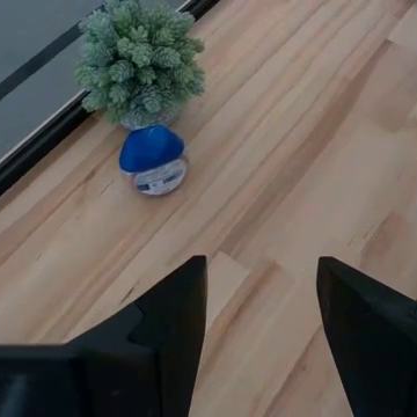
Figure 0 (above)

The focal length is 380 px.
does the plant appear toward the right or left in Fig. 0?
Left.
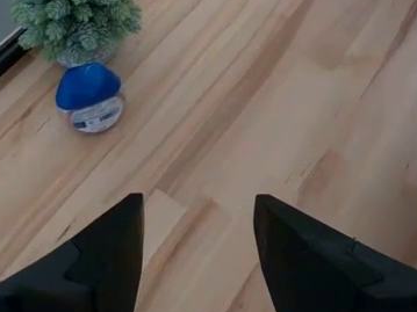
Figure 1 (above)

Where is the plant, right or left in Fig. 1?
Left.
